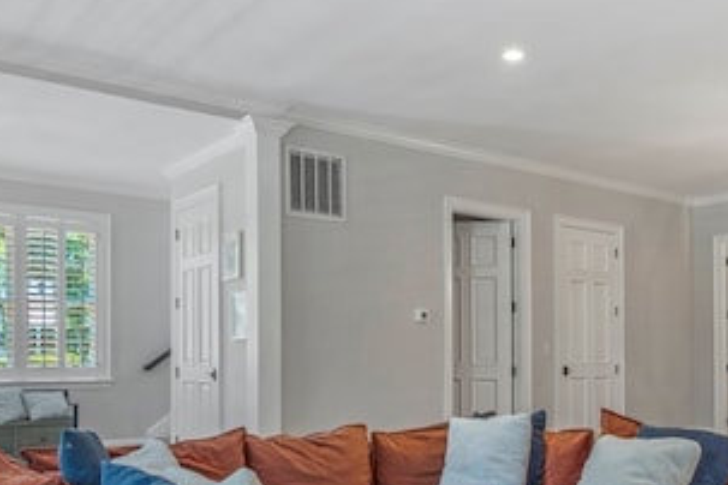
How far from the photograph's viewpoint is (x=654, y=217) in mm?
7626

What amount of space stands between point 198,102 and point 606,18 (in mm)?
2593

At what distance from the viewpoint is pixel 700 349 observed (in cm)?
766

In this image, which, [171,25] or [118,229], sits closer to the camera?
[171,25]

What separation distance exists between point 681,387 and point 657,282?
1112mm

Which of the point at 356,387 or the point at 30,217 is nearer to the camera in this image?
the point at 356,387

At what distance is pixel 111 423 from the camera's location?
307 inches

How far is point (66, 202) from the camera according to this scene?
25.7 feet

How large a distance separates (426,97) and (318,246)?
1248mm

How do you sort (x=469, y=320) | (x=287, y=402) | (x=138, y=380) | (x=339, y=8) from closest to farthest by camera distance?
1. (x=339, y=8)
2. (x=287, y=402)
3. (x=469, y=320)
4. (x=138, y=380)

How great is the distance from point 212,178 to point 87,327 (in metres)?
2.61

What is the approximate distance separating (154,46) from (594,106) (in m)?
2.66

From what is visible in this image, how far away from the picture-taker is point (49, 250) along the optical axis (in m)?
7.70

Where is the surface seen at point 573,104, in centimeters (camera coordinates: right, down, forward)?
(134, -87, 509)

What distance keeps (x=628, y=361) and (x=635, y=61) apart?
3675mm

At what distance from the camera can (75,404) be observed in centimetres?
748

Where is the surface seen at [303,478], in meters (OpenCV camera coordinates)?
(-0.27, 1.07, 3.53)

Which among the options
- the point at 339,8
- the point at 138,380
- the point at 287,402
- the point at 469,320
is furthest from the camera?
the point at 138,380

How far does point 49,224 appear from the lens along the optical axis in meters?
7.74

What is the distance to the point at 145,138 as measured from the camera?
609 cm

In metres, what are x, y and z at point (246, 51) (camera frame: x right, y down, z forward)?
(-0.60, -0.99, 4.44)

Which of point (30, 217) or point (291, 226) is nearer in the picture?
point (291, 226)

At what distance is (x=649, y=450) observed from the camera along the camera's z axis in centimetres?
288
